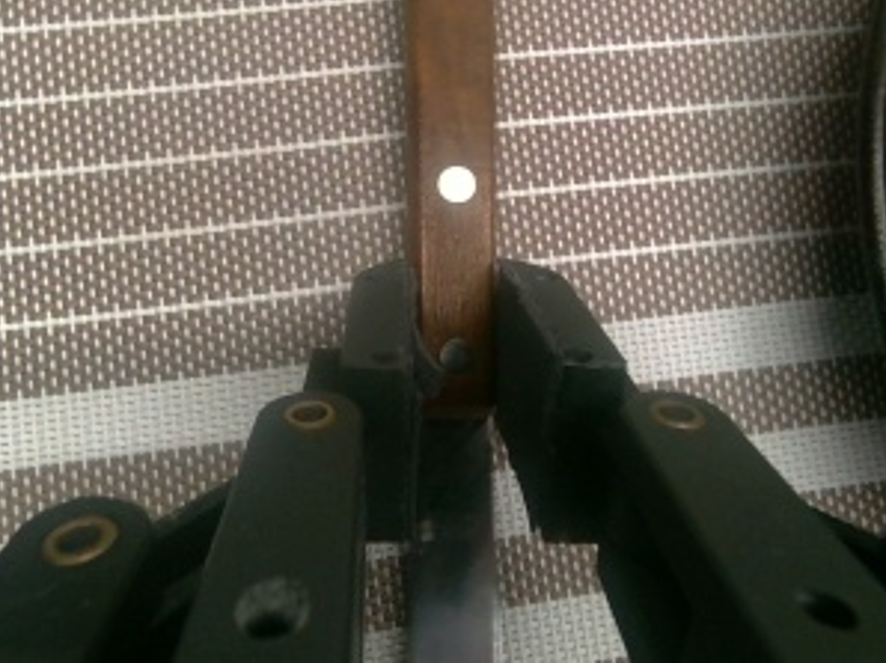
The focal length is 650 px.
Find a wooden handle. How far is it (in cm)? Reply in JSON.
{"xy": [435, 260], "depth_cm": 9.3}
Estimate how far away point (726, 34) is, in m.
0.12
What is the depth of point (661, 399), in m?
0.07
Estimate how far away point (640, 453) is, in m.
0.07
